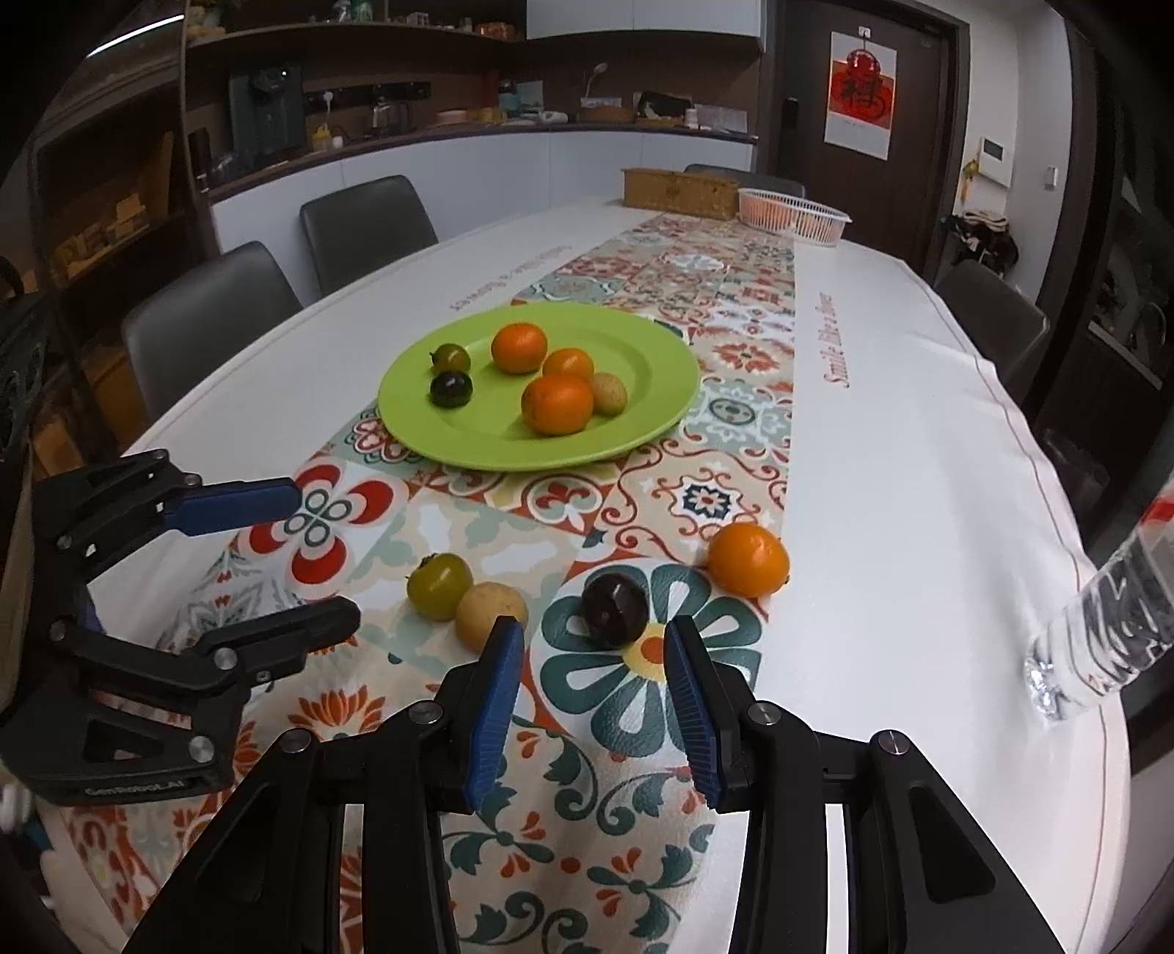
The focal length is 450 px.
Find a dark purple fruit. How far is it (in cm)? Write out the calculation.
Location: (614, 610)
Endpoints: (600, 573), (630, 644)
Span in pixels = √((630 - 600)² + (644 - 573)²) = 77 px
True span ≈ 3.0 cm
Distance from the camera = focal length · true span / span in pixels = 450 · 3.0 / 77 = 17.5 cm
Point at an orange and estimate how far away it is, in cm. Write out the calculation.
Location: (748, 558)
Endpoints: (720, 588), (775, 533)
Span in pixels = √((775 - 720)² + (588 - 533)²) = 78 px
True span ≈ 3.3 cm
Distance from the camera = focal length · true span / span in pixels = 450 · 3.3 / 78 = 19.0 cm
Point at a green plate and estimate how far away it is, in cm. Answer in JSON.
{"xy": [660, 368], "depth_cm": 30.1}
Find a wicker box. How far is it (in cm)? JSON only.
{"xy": [678, 193], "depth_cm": 81.5}
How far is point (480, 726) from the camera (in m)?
0.075
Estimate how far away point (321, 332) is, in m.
0.416
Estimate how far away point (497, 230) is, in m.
0.706
